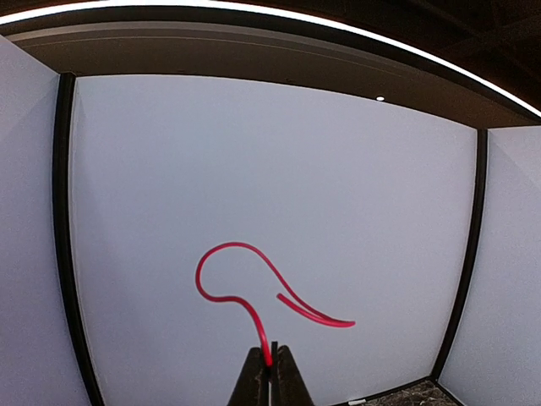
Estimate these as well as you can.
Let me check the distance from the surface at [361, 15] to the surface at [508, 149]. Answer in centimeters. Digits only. 206.1
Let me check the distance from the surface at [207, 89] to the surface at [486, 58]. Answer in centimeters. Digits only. 336.7
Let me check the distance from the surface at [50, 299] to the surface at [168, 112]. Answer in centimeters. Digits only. 47.8
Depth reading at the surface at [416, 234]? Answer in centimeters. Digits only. 76.6
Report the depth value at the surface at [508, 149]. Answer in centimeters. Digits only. 68.5
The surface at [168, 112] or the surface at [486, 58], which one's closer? surface at [168, 112]
